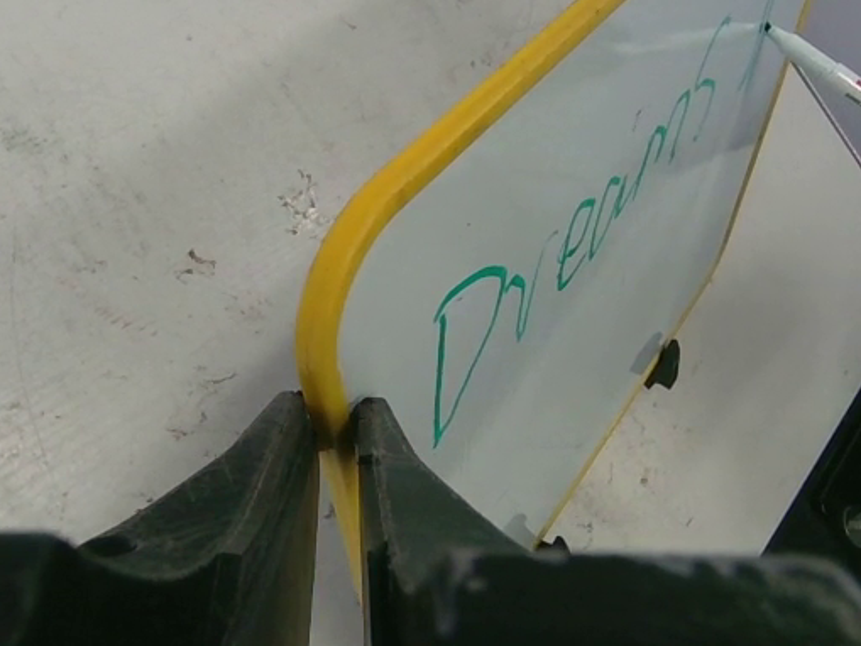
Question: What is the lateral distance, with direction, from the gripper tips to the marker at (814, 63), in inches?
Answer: right 7.4

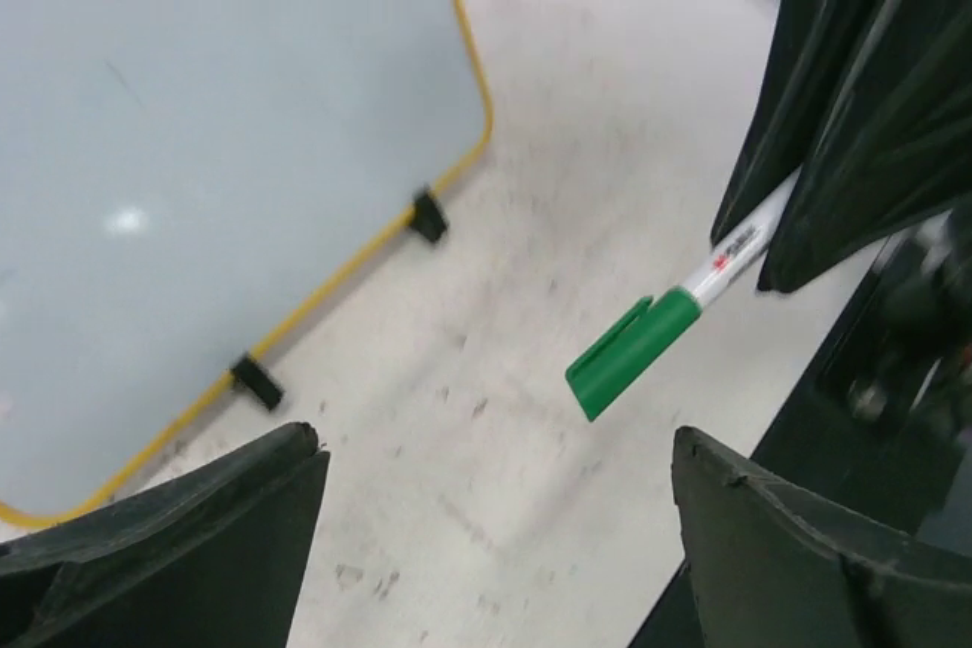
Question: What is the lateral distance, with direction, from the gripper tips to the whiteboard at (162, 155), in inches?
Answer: left 5.9

